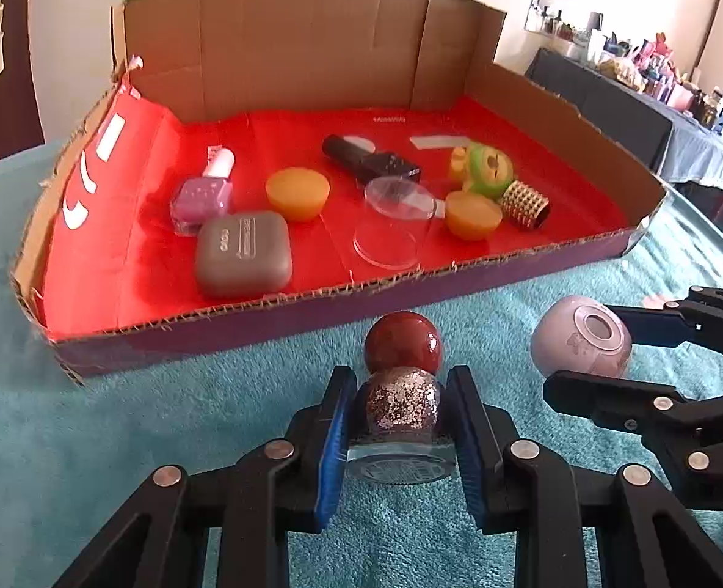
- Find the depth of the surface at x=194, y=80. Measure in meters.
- About 0.273 meters.
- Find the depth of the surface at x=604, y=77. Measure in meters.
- About 0.896 meters.
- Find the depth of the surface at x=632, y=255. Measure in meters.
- About 0.246 meters.
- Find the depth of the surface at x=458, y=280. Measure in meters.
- About 0.166 meters.
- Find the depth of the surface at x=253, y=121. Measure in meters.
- About 0.304 meters.
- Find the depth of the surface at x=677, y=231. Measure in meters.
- About 0.293 meters.
